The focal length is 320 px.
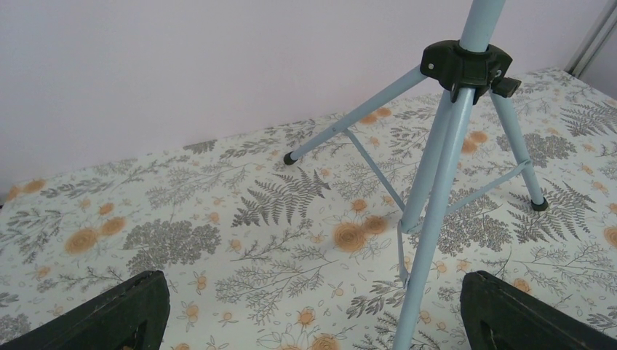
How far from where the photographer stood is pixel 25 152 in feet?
1.542

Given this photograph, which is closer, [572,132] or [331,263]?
[331,263]

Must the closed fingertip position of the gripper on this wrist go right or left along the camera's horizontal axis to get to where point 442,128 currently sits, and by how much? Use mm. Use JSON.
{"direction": "right", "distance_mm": 112}

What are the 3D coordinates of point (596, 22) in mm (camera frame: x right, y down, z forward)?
(604, -318, 659)

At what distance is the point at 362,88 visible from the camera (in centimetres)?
59.2

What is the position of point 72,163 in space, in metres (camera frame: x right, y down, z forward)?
(-0.387, -0.017, 0.508)

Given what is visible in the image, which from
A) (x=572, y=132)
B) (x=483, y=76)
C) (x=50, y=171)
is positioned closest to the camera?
(x=483, y=76)

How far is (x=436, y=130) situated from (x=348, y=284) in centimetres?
21.1

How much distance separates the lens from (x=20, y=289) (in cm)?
38.0

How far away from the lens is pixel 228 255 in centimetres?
40.9

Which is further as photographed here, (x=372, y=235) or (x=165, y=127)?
(x=165, y=127)

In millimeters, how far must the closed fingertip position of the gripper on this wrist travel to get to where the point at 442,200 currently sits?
168

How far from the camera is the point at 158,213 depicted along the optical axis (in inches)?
17.92

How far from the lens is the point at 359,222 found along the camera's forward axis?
0.442m

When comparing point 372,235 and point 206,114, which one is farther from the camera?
point 206,114

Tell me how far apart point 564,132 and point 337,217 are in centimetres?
46.1

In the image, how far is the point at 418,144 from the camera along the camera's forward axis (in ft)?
1.800

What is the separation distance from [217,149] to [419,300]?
414mm

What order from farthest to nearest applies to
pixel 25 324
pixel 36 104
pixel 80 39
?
pixel 36 104 → pixel 80 39 → pixel 25 324

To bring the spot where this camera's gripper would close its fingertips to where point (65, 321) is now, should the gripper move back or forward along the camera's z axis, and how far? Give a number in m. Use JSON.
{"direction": "back", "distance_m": 0.032}

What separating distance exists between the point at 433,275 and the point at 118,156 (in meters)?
0.518

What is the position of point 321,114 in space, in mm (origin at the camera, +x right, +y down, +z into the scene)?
(23, -115, 605)

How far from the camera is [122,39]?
0.405 m

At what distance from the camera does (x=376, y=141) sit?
1.818ft

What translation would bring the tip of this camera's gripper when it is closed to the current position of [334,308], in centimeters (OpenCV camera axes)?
(2.6, 11.9, 26.6)

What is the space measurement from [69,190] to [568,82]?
0.983 m

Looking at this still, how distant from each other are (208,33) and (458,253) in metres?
0.447
